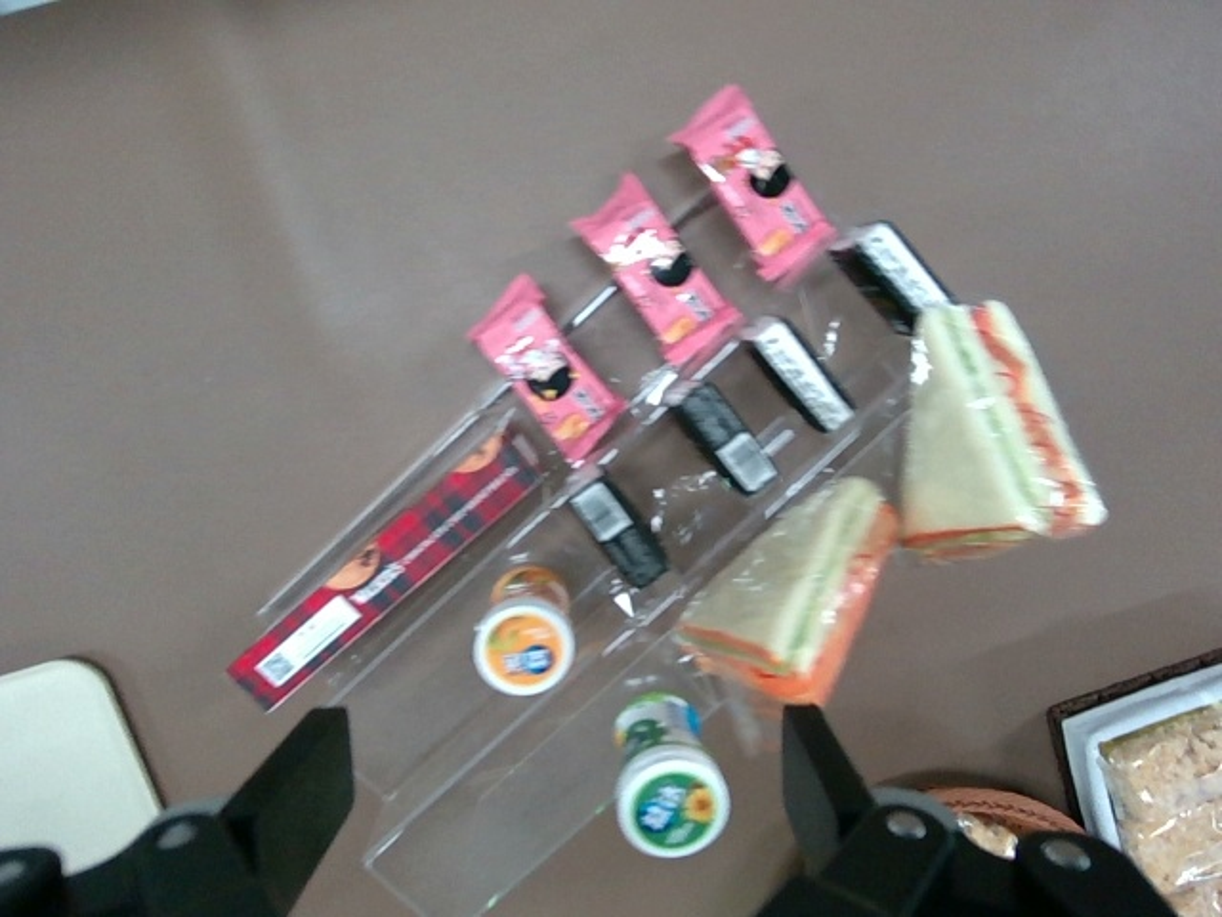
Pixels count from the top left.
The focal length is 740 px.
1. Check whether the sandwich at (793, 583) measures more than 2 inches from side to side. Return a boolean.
true
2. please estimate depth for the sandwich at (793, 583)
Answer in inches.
14.6 inches
